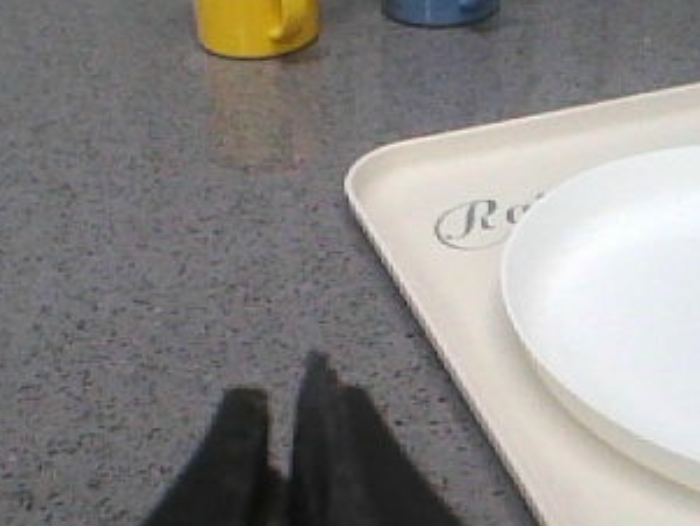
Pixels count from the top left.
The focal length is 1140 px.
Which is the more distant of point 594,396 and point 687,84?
point 687,84

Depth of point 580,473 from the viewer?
approx. 33.4cm

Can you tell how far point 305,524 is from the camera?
approx. 11.0cm

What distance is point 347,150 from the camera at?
approx. 50.9cm

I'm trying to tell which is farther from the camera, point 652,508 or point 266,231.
point 266,231

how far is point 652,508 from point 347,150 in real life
approx. 23.7cm

